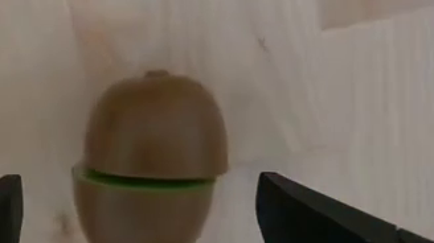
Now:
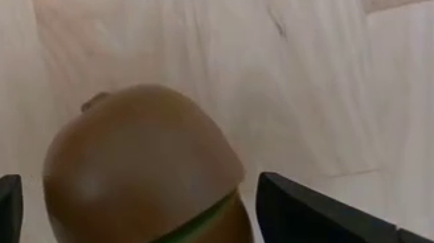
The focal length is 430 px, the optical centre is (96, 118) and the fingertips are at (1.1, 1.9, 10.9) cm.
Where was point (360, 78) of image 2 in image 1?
[319, 82]
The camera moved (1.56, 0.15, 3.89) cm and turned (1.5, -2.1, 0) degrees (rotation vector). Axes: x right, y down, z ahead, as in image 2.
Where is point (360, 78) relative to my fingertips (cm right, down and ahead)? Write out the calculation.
In image 1: (319, 82)
Lens distortion: small
Without the rotation = (319, 82) rotated by (-1.5, 2.1, 0) degrees = (339, 93)
Disparity in x = 339 − 360 = -21 px
Pixels from centre = 339 − 96 = 243 px
Depth = (focal length × move right − pixels from centre × move ahead) / disparity = (430 × 1.56 − 243 × 3.89) / (-21) = (670.8 − 945.27) / (-21) = -274.47 / (-21) = 13.1 cm
Right of the camera = (x − centre x) × depth / focal length = (360 − 96) × 13.1 / 430 = 8.0 cm
Down from the camera = (y − centre y) × depth / focal length = (78 − 118) × 13.1 / 430 = -1.2 cm
Offset = (right, down, depth) − fingertips = (8.0, -1.2, 13.1) − (1.1, 1.9, 10.9) = (6.9, -3.1, 2.2) cm
If I closed now, would that point be between the fingertips? no
